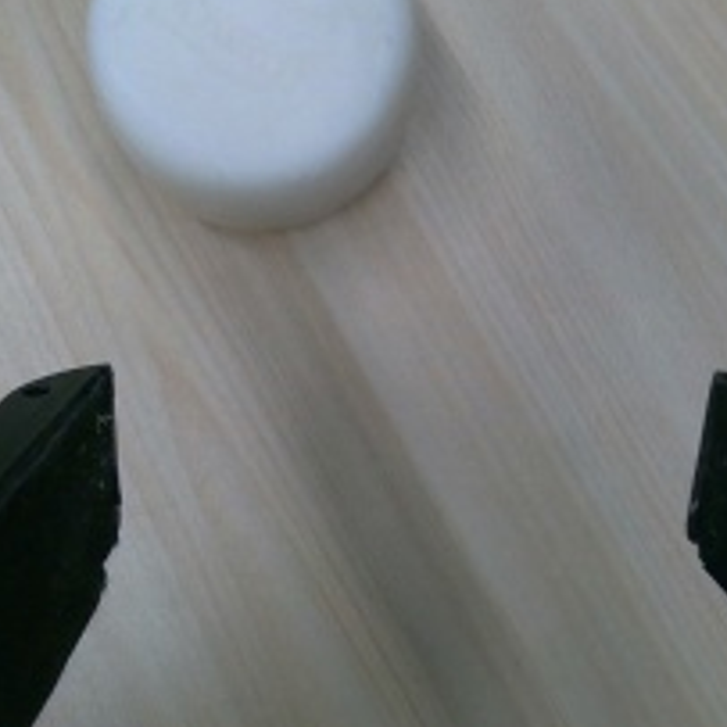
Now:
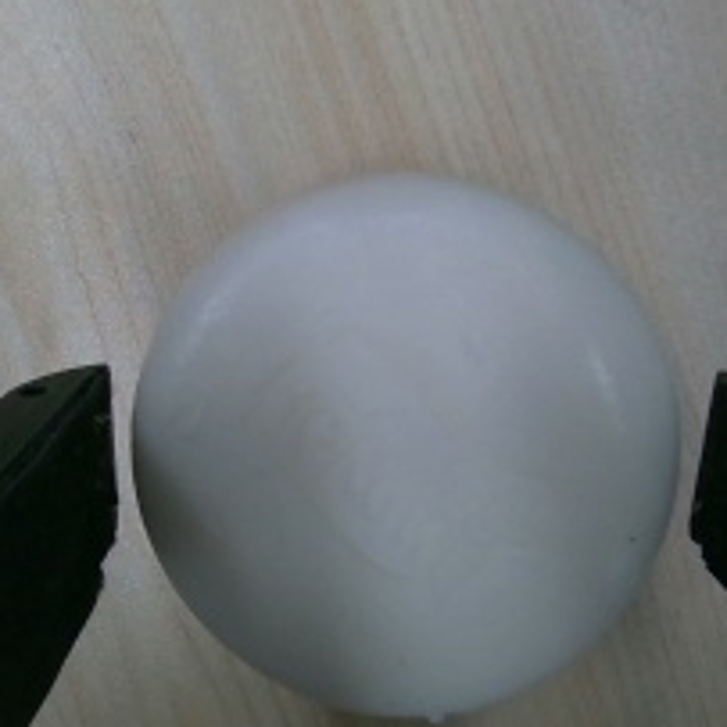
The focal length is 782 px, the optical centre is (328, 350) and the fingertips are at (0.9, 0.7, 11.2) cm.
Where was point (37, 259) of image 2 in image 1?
[13, 50]
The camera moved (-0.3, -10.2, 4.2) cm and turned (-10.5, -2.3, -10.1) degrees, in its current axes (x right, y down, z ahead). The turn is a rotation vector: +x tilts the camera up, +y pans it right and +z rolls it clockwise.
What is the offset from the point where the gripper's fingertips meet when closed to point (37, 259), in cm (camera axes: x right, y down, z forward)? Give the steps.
Match in image 1: (13, 50)
Lens distortion: small
With the camera's turn undone = (13, 50) rotated by (10.5, 2.3, 10.1) degrees = (95, -177)
Disparity in y = -177 - 259 = -436 px
Pixels from centre = -177 - 350 = -527 px
Depth = (focal length * move down - pixels from centre * move ahead) / disparity = (782 * (-10.2) - (-527) * 4.2) / (-436) = (-7976.4 - (-2213.4)) / (-436) = -5763 / (-436) = 13.2 cm
Right of the camera = (x - centre x) * depth / focal length = (37 - 328) * 13.2 / 782 = -4.9 cm
Down from the camera = (y - centre y) * depth / focal length = (259 - 350) * 13.2 / 782 = -1.5 cm
Offset = (right, down, depth) - fingertips = (-4.9, -1.5, 13.2) - (0.9, 0.7, 11.2) = (-5.8, -2.2, 2.0) cm
If I closed now, would that point be between the fingertips? no
